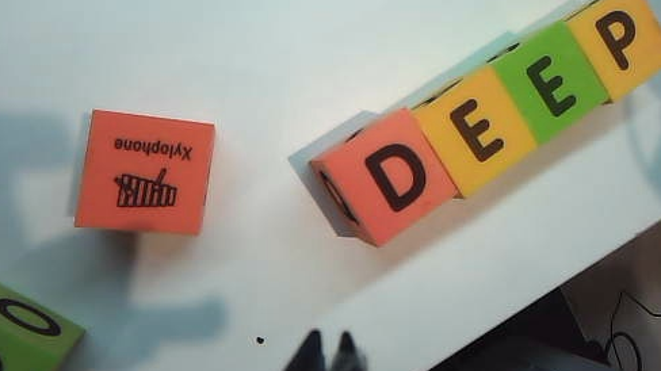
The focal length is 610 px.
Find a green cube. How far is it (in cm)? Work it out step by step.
Position in the image: (546, 73)
Edge pixels: (525, 39), (575, 121)
Size in pixels = √((575 − 525)² + (121 − 39)²) = 96 px
Physical size ≈ 5.1 cm
Depth = focal length × physical size / size in pixels = 610 × 5.1 / 96 = 32.4 cm
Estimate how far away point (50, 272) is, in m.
0.303
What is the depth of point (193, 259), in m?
0.320
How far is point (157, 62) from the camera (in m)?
0.324
